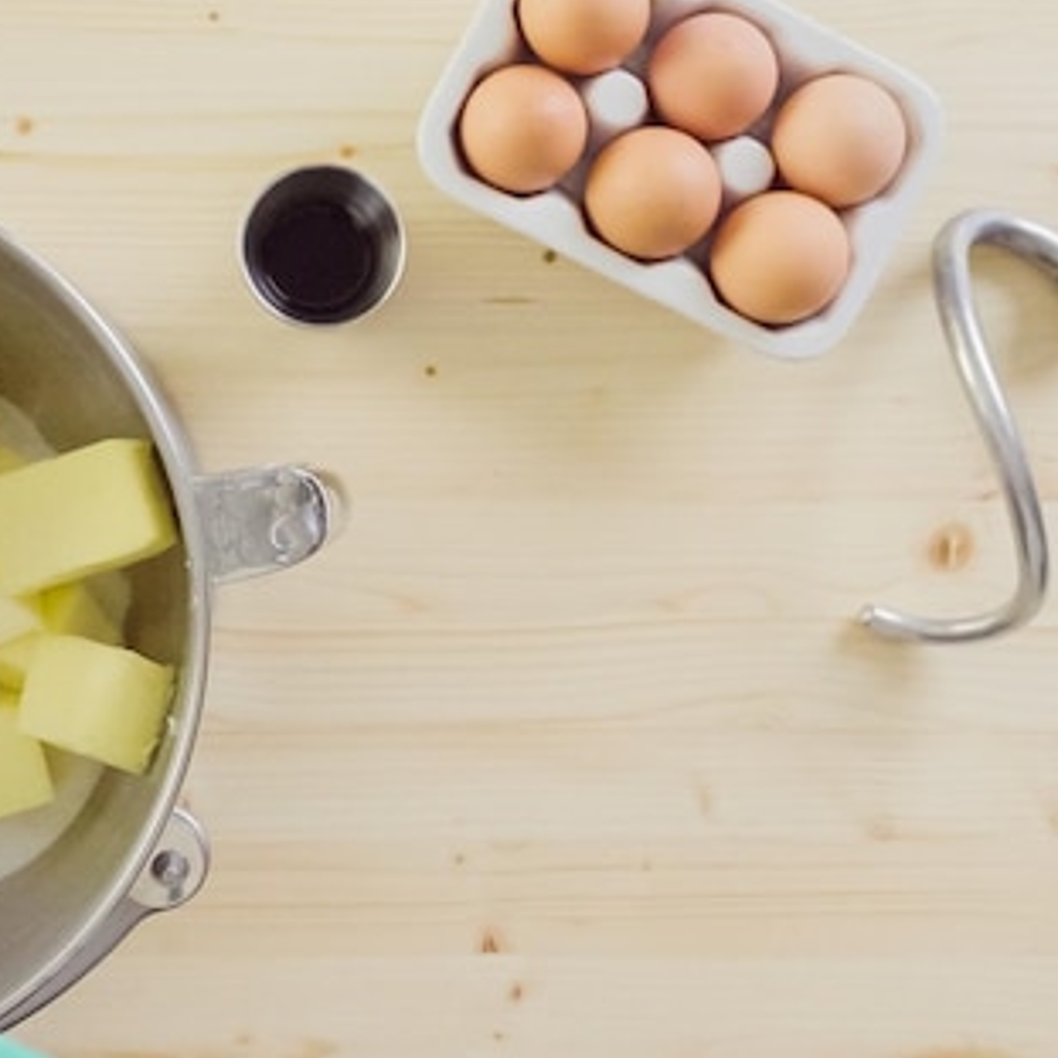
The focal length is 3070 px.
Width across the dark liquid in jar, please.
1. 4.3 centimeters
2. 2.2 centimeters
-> 1. 4.3 centimeters
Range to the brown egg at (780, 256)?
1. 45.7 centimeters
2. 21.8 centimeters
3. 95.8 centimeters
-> 3. 95.8 centimeters
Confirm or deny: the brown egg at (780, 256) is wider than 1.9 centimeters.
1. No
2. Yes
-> 2. Yes
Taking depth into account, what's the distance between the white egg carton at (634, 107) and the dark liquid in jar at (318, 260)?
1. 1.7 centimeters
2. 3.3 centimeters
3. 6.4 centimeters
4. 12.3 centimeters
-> 4. 12.3 centimeters
